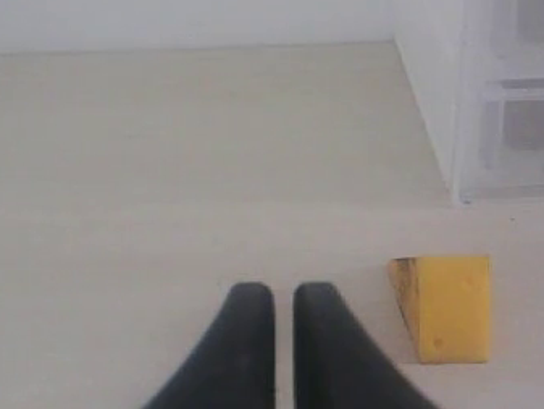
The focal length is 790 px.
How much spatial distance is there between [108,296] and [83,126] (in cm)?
19.7

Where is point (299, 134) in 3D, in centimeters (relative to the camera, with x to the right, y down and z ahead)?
(1.9, -4.9, 55.6)

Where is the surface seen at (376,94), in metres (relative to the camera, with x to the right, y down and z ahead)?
(0.080, -0.084, 0.601)

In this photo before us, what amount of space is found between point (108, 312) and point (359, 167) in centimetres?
19.2

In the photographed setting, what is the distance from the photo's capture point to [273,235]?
46.1cm

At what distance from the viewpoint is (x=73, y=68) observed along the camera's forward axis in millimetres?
665

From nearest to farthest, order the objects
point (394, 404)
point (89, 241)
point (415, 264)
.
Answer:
point (394, 404) < point (415, 264) < point (89, 241)

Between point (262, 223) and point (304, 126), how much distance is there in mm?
120

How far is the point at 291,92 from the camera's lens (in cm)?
61.0

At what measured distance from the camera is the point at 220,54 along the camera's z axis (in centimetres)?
67.7

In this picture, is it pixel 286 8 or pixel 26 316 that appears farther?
pixel 286 8

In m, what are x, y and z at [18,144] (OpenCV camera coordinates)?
(-0.178, -0.042, 0.563)

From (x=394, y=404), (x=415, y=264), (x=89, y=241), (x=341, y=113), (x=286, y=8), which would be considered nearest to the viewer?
(x=394, y=404)

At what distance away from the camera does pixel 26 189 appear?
51.3cm

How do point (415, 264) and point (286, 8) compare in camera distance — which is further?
point (286, 8)

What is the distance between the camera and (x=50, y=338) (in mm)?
400

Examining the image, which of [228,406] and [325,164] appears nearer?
[228,406]

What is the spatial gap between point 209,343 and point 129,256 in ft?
1.191

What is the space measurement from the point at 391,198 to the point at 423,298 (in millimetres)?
134

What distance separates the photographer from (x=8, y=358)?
1.279ft

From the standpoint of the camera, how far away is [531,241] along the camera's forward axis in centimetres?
44.3

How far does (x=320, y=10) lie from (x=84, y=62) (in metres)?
0.206

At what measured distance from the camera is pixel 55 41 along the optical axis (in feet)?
2.255
